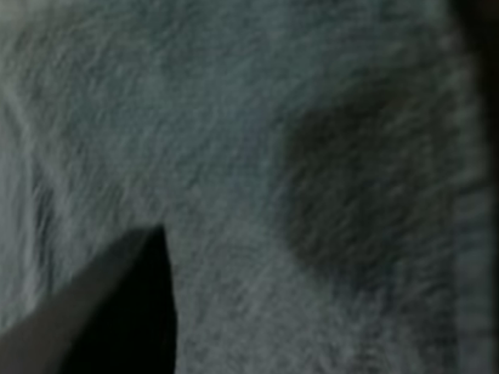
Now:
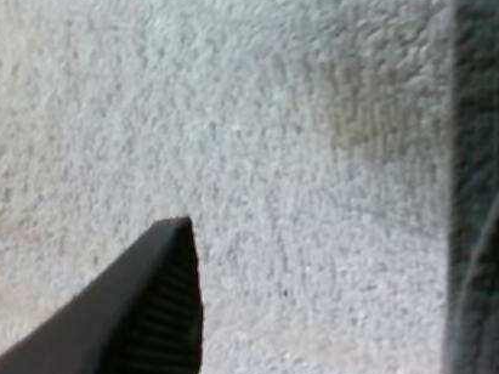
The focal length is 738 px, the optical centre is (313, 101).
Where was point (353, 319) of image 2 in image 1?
out of view
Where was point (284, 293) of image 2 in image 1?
out of view
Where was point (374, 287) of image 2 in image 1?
out of view
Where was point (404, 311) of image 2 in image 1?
out of view
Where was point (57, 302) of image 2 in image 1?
out of view
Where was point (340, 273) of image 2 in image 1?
out of view
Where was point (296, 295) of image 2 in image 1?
out of view
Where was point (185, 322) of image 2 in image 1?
on the gripper
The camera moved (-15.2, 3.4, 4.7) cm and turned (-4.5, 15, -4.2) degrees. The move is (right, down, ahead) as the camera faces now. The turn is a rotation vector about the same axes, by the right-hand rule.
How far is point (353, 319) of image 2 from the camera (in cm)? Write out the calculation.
In image 1: out of view, so can't triangulate
Estimated depth ≈ 17.9 cm
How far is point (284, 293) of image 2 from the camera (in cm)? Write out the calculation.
In image 1: out of view, so can't triangulate
Estimated depth ≈ 18.8 cm
